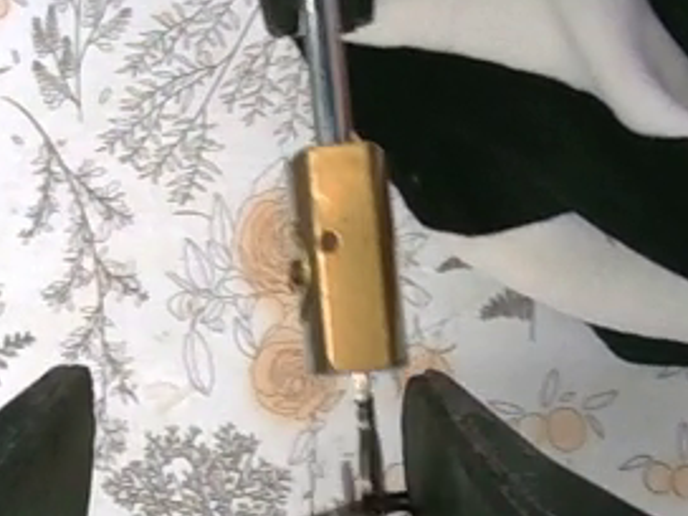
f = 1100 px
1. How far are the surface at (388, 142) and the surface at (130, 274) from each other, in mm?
That's roughly 96 millimeters.
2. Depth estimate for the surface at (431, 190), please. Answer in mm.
Estimated at 311 millimeters.
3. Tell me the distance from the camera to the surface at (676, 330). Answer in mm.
Approximately 298 millimeters.
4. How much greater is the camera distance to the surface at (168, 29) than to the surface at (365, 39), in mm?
52 millimeters, approximately.
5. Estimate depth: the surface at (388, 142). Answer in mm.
Roughly 316 millimeters from the viewpoint.
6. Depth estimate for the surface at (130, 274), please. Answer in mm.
It's roughly 350 millimeters from the lens.
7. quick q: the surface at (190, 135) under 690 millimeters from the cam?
yes
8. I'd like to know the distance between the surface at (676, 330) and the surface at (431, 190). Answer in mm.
roughly 75 millimeters
